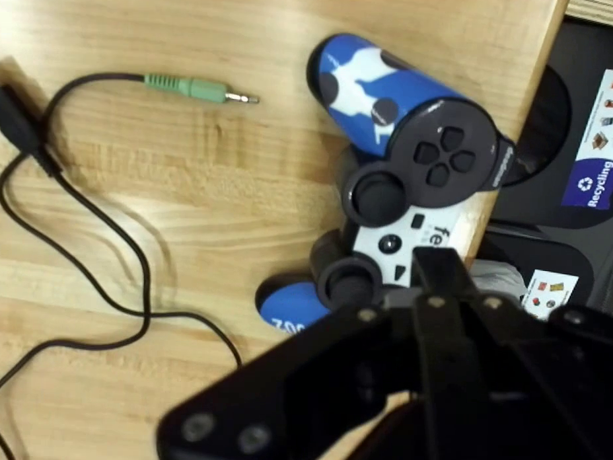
<question>Is the green audio plug seen at (x=191, y=88) less than 0.09 m from the camera? Reply YES or NO.</question>
<answer>NO</answer>
<question>Checking: how far is the USB plug seen at (x=9, y=116) from my camera right now?</question>
<answer>approximately 0.234 m</answer>
<question>What depth does the camera see the point at (x=342, y=101) at?</question>
<answer>approximately 0.198 m</answer>
<question>Nearer to camera: the point at (x=283, y=84), or the point at (x=129, y=307)?</question>
<answer>the point at (x=283, y=84)</answer>
<question>Is the point at (x=53, y=121) less than 0.4 m from the camera? Reply YES or NO.</question>
<answer>YES</answer>
